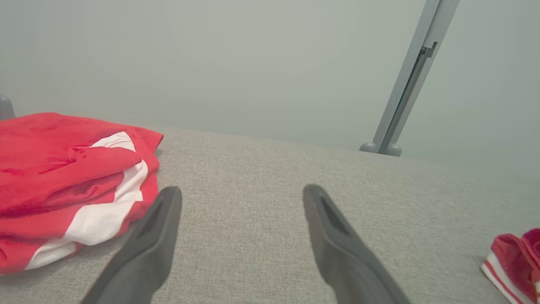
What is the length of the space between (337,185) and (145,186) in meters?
0.206

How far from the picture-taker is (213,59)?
70.6cm

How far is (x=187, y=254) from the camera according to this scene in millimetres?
232

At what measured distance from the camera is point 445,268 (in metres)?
0.268

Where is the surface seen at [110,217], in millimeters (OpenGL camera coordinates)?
(-116, -48, -220)

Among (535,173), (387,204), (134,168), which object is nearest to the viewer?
(134,168)

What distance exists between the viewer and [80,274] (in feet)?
0.668

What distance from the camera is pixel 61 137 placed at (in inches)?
12.45

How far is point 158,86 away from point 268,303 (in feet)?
2.080

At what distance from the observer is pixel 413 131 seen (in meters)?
0.844

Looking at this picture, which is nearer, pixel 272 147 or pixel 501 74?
pixel 272 147

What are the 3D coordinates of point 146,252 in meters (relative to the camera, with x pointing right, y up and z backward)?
(-0.031, -0.025, -0.076)

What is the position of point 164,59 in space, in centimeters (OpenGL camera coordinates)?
(-24.0, 21.2, -69.6)

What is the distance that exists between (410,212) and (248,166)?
17.9 centimetres

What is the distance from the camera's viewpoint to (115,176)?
10.49 inches

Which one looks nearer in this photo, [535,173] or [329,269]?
[329,269]

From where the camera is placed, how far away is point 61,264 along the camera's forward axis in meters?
0.207

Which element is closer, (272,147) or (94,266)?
(94,266)

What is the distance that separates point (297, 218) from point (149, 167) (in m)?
0.155

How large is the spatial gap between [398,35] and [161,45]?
529 mm

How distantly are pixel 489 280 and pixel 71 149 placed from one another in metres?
0.397

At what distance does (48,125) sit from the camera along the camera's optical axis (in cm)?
32.7

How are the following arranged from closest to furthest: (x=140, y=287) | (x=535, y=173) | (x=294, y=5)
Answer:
1. (x=140, y=287)
2. (x=294, y=5)
3. (x=535, y=173)
